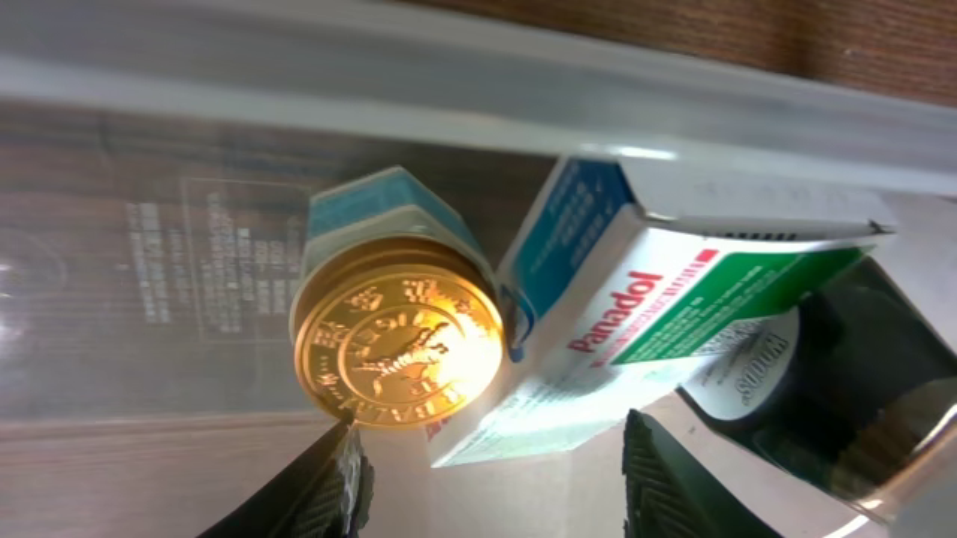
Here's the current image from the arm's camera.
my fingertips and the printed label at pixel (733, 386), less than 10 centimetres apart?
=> yes
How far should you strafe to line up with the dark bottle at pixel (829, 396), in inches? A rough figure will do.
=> 3 right
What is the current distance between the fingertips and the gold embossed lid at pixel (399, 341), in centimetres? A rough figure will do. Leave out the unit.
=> 3
